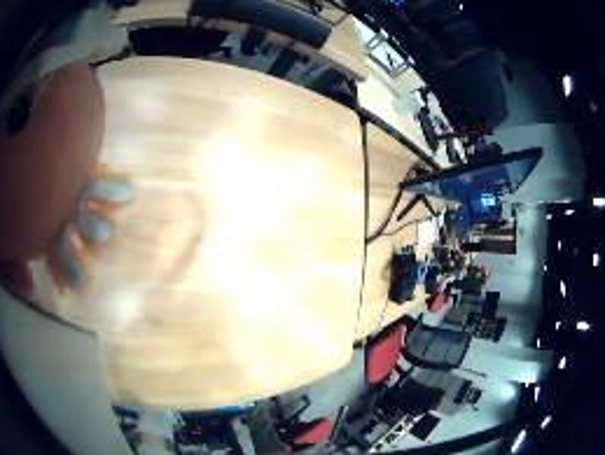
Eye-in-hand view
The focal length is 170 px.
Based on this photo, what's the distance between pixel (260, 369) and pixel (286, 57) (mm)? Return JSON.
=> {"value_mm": 1111}
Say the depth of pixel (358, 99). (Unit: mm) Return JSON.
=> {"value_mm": 499}
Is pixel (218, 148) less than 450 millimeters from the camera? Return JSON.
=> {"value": true}
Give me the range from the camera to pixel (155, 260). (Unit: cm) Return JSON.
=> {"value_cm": 21.6}
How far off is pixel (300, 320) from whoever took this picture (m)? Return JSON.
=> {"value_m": 0.356}
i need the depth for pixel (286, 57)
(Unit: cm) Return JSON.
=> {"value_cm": 57.0}
